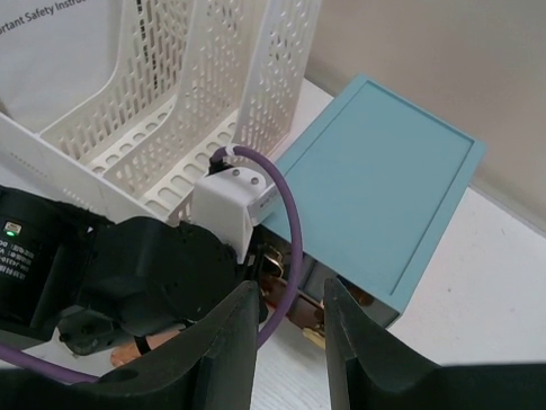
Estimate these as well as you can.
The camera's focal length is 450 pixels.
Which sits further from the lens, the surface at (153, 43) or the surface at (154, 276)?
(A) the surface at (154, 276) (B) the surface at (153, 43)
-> (B)
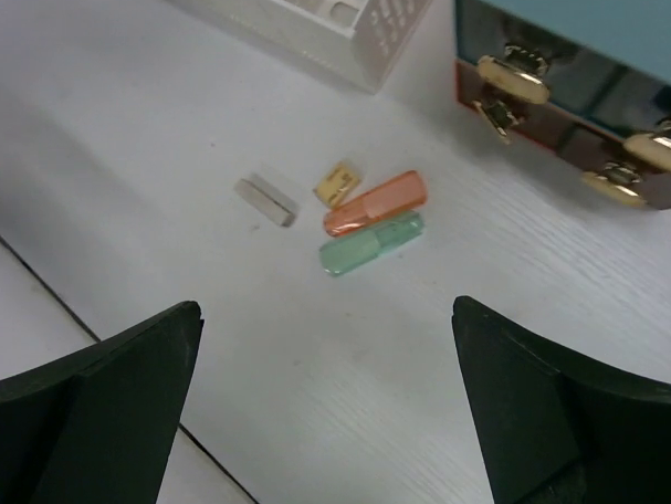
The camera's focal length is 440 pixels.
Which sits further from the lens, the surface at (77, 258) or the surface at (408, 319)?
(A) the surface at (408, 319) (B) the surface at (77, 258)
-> (B)
